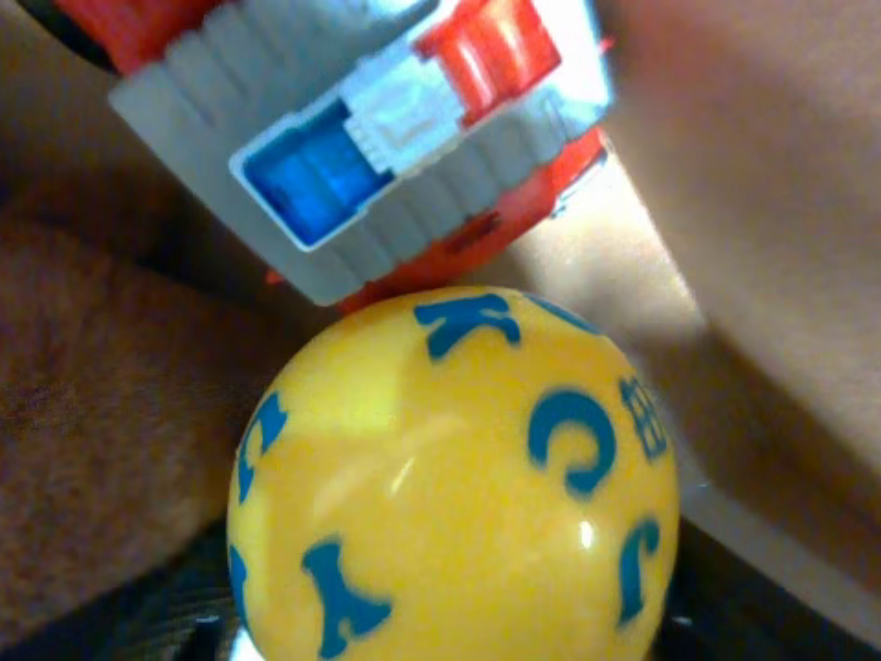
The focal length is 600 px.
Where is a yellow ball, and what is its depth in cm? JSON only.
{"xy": [454, 515], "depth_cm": 6.2}
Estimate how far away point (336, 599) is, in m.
0.064
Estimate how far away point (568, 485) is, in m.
0.064
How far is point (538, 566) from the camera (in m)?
0.063
